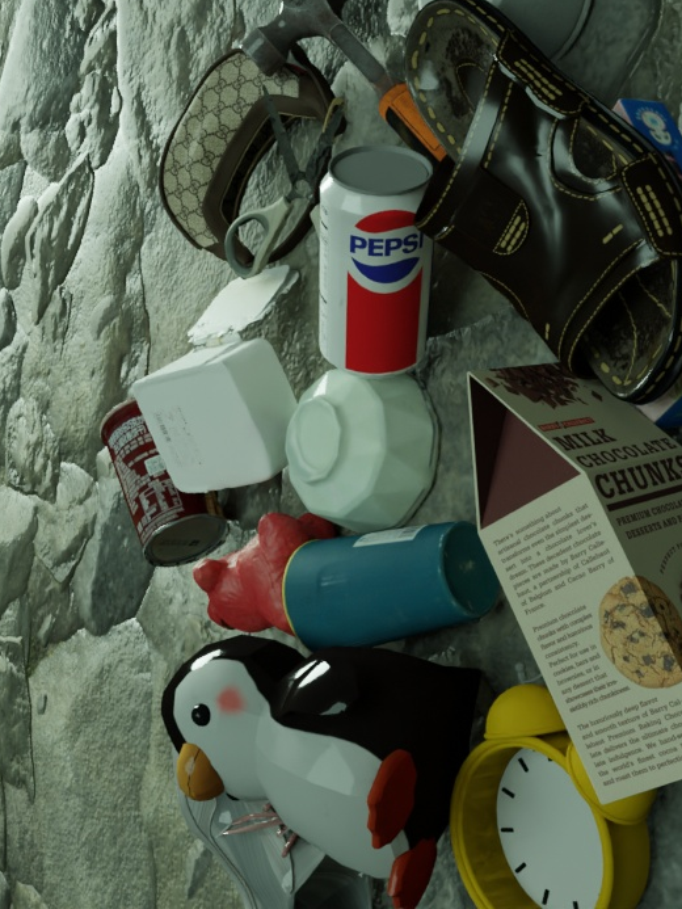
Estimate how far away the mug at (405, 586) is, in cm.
74.4
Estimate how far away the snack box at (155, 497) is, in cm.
94.4
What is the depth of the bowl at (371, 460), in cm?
79.5
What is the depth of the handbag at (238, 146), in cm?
90.7
